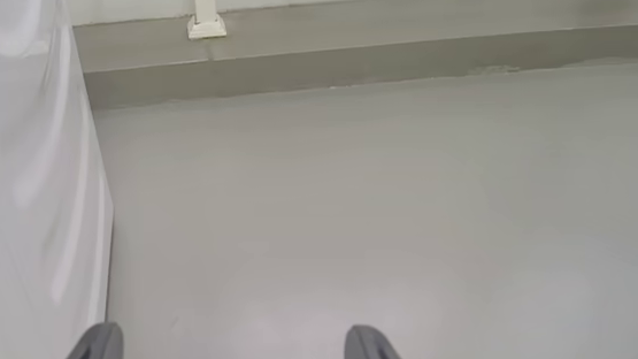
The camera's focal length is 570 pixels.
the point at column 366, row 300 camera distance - 66.5 cm.
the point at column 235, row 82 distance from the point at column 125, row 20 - 28.9 cm.
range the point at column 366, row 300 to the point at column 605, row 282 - 28.3 cm.
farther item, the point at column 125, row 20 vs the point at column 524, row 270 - The point at column 125, row 20.
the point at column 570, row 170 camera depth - 91.7 cm.
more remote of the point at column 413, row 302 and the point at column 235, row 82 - The point at column 235, row 82.
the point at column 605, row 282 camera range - 71.6 cm.
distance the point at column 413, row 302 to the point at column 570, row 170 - 38.4 cm.
